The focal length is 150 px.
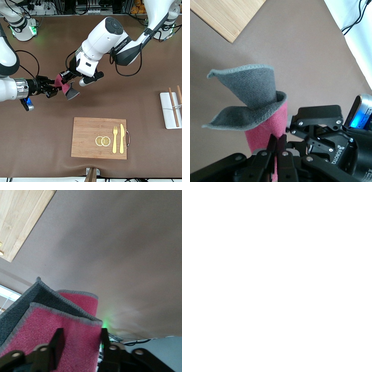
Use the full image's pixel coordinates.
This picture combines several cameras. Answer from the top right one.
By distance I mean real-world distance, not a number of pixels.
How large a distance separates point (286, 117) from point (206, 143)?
1.371 ft

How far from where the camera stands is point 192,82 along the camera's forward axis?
40.2cm

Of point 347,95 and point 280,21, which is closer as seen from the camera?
point 280,21

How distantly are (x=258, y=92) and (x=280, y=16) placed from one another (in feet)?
1.372

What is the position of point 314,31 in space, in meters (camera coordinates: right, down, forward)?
(0.136, -0.237, 0.582)

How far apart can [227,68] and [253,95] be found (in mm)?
330

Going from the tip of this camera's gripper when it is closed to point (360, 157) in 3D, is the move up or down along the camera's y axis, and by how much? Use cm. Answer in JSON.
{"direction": "down", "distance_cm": 2.3}

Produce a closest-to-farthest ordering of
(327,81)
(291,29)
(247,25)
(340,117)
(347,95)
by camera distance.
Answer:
1. (340,117)
2. (247,25)
3. (291,29)
4. (327,81)
5. (347,95)

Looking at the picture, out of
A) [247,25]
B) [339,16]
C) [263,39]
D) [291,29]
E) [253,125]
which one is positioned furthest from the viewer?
[339,16]

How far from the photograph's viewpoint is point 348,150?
0.655ft

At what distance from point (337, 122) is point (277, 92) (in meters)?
0.094

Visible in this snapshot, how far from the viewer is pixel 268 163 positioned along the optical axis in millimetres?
108

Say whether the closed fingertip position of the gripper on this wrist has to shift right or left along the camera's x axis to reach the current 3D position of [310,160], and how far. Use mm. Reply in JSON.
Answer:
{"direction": "right", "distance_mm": 25}

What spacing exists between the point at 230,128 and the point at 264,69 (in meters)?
0.071

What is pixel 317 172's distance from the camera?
97 mm

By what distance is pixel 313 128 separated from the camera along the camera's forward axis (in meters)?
0.205

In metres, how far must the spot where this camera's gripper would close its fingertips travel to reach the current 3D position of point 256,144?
0.028

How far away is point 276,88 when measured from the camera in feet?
1.849

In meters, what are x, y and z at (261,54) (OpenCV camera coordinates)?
(-0.062, -0.120, 0.487)

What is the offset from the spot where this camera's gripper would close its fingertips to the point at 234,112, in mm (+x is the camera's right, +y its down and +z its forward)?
(-50, -40, 6)

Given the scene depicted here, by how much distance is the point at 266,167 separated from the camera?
3.82 inches

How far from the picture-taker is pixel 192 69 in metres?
0.393

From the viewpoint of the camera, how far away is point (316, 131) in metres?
0.206

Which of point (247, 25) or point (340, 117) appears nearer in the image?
point (340, 117)

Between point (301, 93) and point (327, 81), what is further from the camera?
point (327, 81)

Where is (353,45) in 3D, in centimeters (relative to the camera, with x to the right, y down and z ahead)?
(37.8, -23.9, 75.0)

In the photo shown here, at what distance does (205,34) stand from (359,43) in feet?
2.442
